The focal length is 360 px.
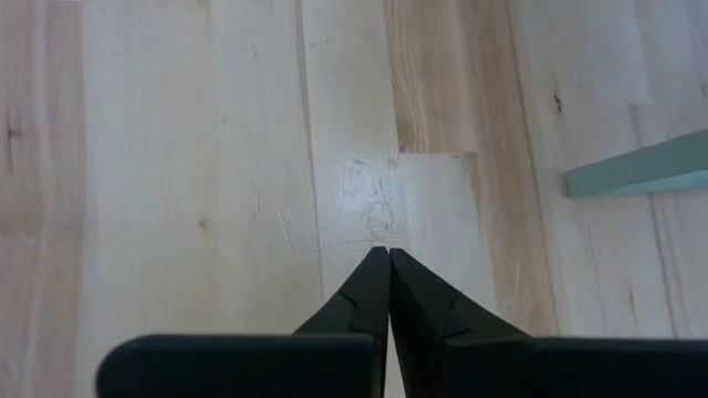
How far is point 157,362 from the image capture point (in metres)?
0.034

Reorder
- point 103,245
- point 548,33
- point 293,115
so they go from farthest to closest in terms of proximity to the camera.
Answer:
point 548,33 > point 293,115 > point 103,245

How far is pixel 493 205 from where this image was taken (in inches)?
7.28

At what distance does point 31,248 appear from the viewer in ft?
0.444

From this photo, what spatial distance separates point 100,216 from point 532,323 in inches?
7.99

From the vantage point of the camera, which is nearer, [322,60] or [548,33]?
[322,60]

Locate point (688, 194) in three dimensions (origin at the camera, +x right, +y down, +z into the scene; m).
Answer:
(0.204, -0.005, 0.218)

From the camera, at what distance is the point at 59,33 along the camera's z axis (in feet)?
0.489

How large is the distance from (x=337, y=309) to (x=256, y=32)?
150 millimetres

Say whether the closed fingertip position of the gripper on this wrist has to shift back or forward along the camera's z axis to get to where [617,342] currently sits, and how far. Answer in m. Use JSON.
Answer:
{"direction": "back", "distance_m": 0.074}

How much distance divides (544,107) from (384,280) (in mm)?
173

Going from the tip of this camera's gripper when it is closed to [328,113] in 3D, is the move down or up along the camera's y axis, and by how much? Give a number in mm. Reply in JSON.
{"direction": "up", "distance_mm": 61}

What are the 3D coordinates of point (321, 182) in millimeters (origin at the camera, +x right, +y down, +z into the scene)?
(-16, -9, 165)

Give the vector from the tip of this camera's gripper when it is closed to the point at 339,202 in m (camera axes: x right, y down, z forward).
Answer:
(-0.018, -0.018, 0.057)

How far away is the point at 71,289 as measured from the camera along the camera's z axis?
0.136 m

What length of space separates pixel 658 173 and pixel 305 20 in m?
0.176

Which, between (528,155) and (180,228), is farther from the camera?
(528,155)

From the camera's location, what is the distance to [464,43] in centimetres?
19.6

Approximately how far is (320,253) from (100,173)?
9.6 centimetres

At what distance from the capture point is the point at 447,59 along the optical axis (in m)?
0.192

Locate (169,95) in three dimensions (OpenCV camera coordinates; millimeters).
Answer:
(-81, -46, 156)

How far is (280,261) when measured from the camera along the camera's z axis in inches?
6.13

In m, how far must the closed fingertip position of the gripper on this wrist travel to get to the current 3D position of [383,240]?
0.059

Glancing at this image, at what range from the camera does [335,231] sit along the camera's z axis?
0.164 m

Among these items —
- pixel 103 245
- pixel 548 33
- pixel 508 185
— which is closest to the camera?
pixel 103 245

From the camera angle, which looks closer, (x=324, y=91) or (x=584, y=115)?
(x=324, y=91)

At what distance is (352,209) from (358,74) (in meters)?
0.068
